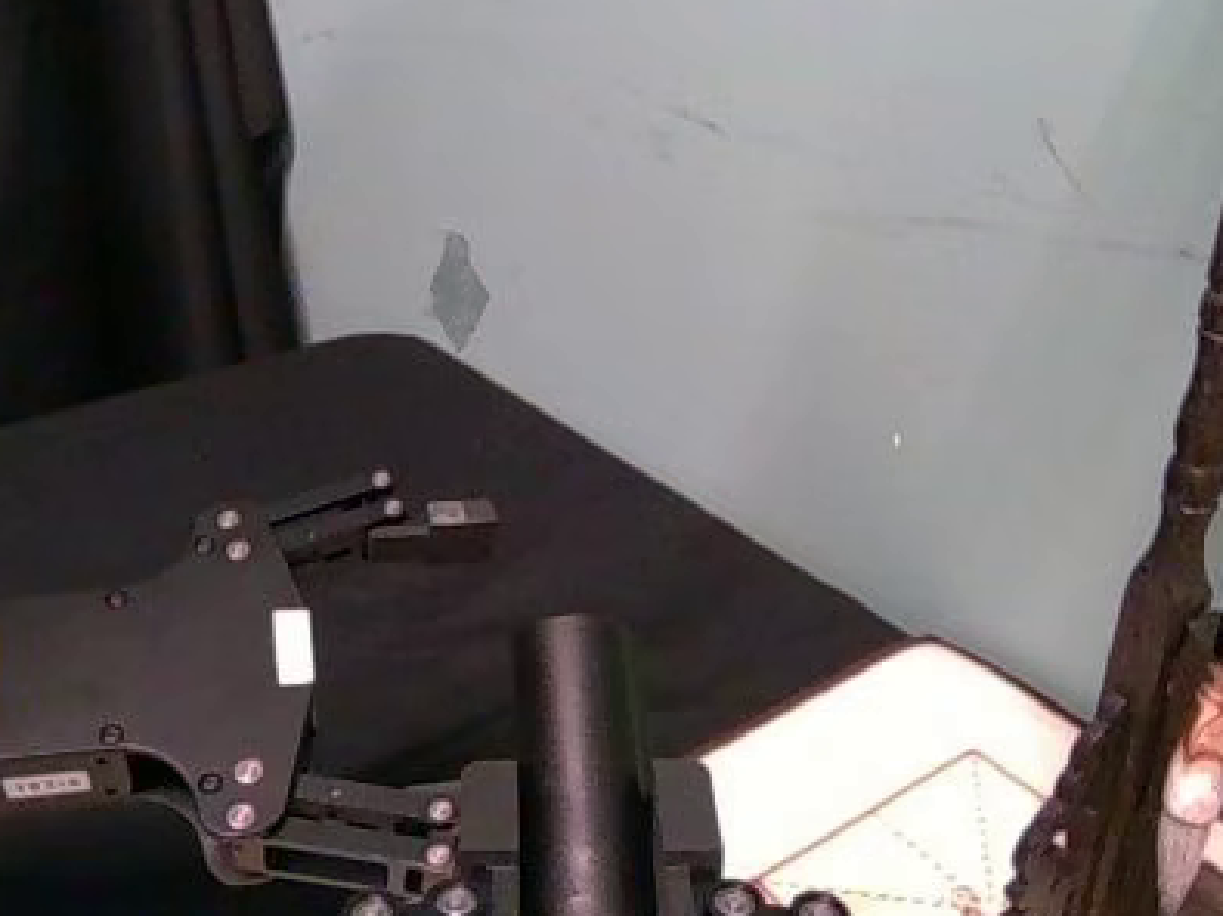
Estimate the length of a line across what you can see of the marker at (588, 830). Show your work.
Physical span ≈ 1.7 cm
Endpoints: (520, 833), (650, 829)
Apparent span = √((650 − 520)² + (833 − 829)²) = 130 px
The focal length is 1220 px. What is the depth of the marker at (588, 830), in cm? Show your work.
Distance from the camera = focal length × physical span ÷ apparent span = 1220 × 1.7 ÷ 130 = 16.0 cm
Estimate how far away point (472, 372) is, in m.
0.719
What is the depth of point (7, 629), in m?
0.279
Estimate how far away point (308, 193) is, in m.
0.892
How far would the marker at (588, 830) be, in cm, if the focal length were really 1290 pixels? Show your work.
Distance from the camera = focal length × physical span ÷ apparent span = 1290 × 1.7 ÷ 130 = 16.9 cm
